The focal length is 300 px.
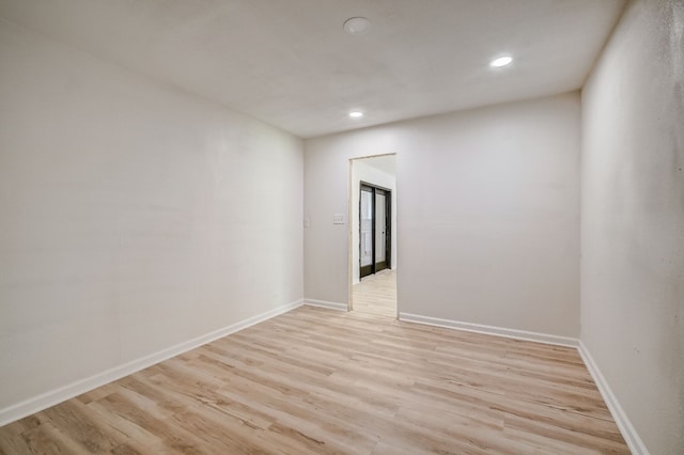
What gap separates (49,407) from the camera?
6.67ft

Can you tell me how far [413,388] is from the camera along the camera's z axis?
225 cm

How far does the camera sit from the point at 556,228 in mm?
3061

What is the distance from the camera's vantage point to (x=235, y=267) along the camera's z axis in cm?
351

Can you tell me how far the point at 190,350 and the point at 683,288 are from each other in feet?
11.5

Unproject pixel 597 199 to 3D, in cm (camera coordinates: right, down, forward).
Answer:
(205, -23, 239)

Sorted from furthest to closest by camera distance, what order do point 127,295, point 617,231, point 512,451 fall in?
point 127,295 → point 617,231 → point 512,451

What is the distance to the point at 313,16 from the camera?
1.92 meters

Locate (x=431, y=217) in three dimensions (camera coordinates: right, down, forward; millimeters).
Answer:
(1101, -125, 3674)

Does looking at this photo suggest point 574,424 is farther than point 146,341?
No

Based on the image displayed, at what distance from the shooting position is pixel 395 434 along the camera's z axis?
69.2 inches

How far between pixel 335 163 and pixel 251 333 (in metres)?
2.54

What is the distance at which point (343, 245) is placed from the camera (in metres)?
4.33

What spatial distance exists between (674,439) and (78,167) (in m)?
3.74

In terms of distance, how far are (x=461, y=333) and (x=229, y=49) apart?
355 cm

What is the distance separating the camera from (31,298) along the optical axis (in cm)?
200

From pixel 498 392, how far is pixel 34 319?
3.28m

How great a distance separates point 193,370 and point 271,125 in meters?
3.01

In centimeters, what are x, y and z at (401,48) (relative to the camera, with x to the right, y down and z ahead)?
(45, -137, 228)

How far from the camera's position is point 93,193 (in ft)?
7.54

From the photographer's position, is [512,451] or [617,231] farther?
[617,231]

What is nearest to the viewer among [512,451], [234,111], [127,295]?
[512,451]

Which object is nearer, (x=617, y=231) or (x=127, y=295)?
(x=617, y=231)
